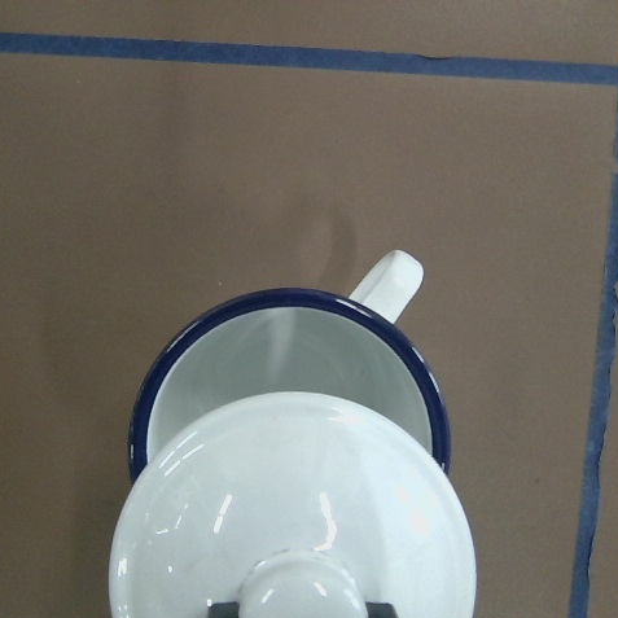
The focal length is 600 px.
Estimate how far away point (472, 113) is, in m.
0.293
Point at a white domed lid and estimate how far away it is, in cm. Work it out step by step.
Location: (277, 473)
Edges: (125, 507), (460, 507)
Size in the image = 460 - 125 = 335 px
Actual size ≈ 8.9 cm
Depth = focal length * actual size / size in the image = 600 * 8.9 / 335 = 15.9 cm
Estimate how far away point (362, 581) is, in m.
0.149
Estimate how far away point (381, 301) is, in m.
0.229
